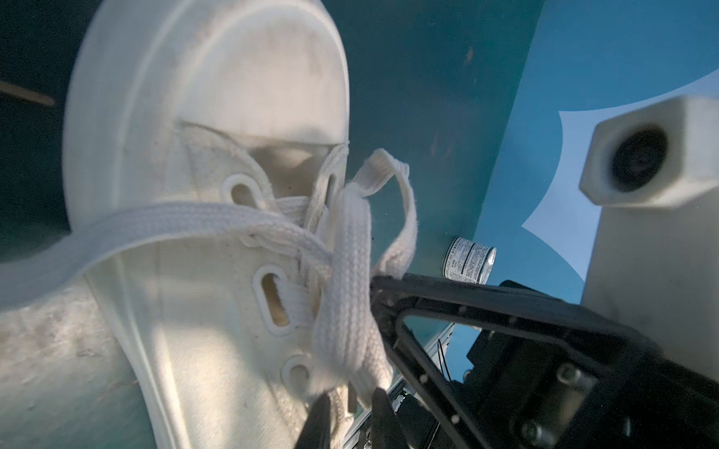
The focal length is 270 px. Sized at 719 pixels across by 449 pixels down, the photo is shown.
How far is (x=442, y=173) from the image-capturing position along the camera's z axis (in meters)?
0.349

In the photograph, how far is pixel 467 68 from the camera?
319mm

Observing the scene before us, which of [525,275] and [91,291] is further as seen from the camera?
[525,275]

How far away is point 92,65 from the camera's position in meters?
0.074

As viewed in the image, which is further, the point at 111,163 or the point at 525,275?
the point at 525,275

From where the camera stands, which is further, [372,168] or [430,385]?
[372,168]

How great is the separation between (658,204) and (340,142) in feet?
0.365

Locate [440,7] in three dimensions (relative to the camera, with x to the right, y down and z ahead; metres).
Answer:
(0.067, -0.168, 0.238)

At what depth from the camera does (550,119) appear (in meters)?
0.527

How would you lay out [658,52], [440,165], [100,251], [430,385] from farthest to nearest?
1. [658,52]
2. [440,165]
3. [430,385]
4. [100,251]

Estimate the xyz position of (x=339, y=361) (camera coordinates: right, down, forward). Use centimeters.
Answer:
(-0.6, 3.9, 8.1)

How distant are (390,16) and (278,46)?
0.143m

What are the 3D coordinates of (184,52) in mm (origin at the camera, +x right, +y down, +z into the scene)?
(-45, -41, 71)

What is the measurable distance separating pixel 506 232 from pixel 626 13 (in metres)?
0.376

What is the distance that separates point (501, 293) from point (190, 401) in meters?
0.118

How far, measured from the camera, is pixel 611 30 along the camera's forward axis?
0.480 meters

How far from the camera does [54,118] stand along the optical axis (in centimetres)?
8.3

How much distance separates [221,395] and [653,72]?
70.4cm

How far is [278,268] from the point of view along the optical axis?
9.7cm

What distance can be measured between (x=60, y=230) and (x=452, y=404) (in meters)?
0.144

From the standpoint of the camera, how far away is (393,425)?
73 mm

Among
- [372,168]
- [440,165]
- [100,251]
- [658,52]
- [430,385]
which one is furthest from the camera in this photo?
[658,52]

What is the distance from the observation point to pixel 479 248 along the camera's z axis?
0.452 metres
